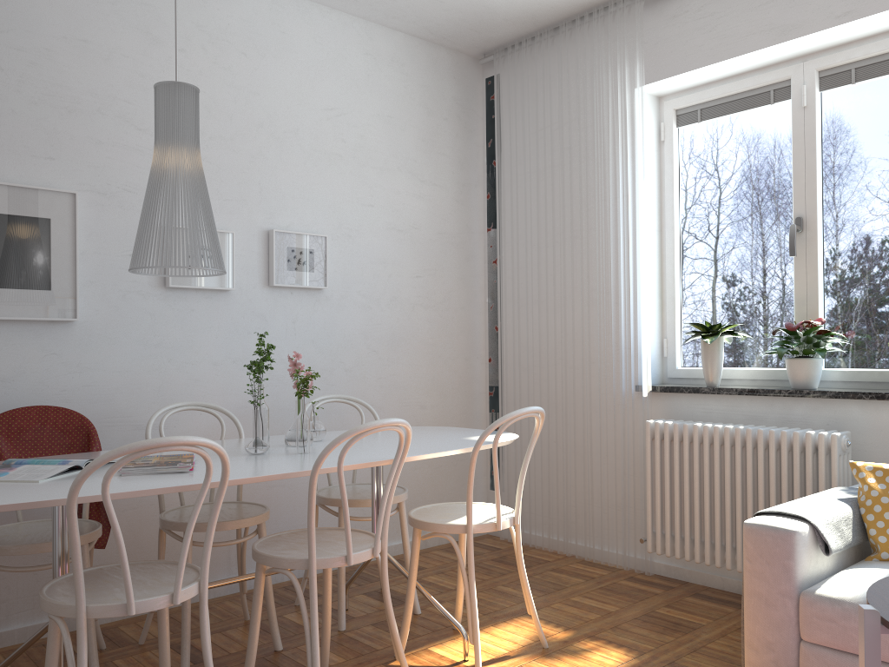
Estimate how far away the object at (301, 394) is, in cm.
285.3
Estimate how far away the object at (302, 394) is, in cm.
262.8
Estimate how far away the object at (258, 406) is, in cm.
261.1
